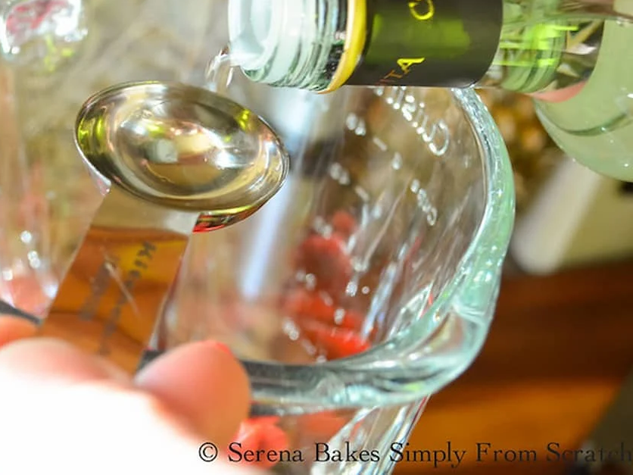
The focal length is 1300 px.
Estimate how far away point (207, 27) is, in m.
0.31
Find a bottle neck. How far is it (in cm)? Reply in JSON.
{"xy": [409, 14], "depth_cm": 23.4}
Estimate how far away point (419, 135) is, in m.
0.29
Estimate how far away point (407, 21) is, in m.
0.23
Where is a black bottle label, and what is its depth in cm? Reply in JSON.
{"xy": [427, 18], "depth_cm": 23.5}
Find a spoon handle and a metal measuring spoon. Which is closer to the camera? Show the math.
Spoon handle: pixel (120, 279), depth ≈ 23.9 cm
Metal measuring spoon: pixel (157, 204), depth ≈ 26.6 cm
Depths: 23.9 < 26.6
Closer: spoon handle
